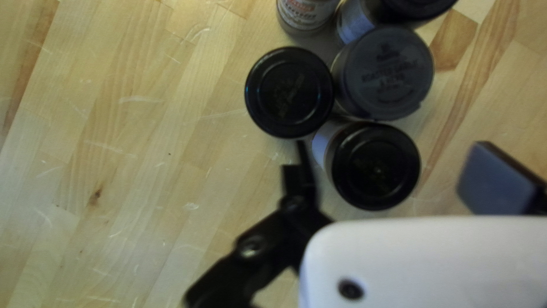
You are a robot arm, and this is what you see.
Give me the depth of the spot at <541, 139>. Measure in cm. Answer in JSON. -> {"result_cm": 25.3}
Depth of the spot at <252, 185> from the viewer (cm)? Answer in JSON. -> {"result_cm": 26.1}
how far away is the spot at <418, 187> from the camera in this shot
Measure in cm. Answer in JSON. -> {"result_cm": 26.0}
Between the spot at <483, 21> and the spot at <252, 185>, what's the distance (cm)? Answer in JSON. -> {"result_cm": 23.1}
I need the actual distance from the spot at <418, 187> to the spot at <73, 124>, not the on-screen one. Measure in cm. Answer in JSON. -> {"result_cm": 30.2}
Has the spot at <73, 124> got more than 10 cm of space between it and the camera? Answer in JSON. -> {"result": true}
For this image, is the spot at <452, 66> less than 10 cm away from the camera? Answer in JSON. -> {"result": false}
